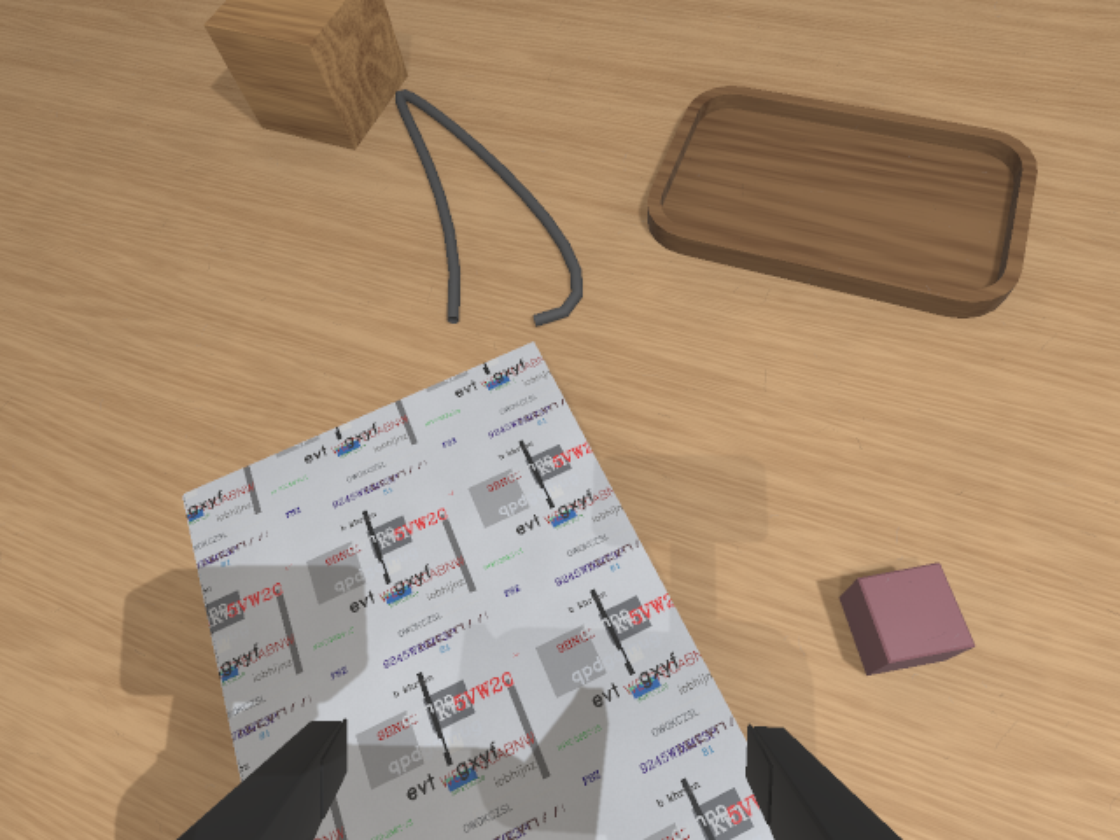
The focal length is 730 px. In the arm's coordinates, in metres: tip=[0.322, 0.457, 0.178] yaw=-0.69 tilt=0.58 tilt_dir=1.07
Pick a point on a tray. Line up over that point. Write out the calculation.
Tray: at (847, 198)
Spot straight below the gripper: (586, 769)
Gap right in the picture ≈ 0.126 m
Gap up in the picture ≈ 0.253 m
Picture right, in the arm's axes = (cos(yaw), sin(yaw)) = (cos(-0.69), sin(-0.69)) = (0.771, -0.637)
Picture up, in the arm's axes = (-sin(yaw), cos(yaw)) = (0.637, 0.771)
Move = gap right × picture right + gap up × picture up = 0.126 × (0.771, -0.637) + 0.253 × (0.637, 0.771) = (0.258, 0.115) m
Goal = tip + move = (0.322, 0.457) + (0.258, 0.115) = (0.580, 0.572) m
Length of the move = √(0.258² + 0.115²) = 0.282 m
Lined up to begin with (within 0.02 m)? 0.282 ≥ 0.02, so no
